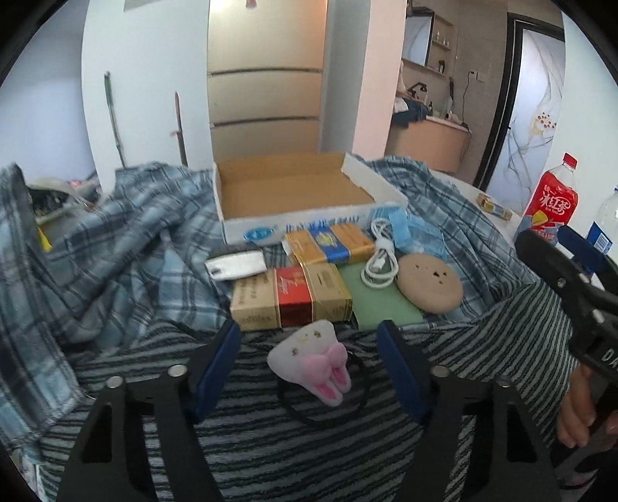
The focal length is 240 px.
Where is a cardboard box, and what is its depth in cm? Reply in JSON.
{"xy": [288, 297], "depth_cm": 17.7}
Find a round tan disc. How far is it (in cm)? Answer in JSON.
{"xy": [430, 285], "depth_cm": 21.3}
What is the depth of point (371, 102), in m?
1.095
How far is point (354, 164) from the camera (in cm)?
40.1
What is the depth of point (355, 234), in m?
0.263
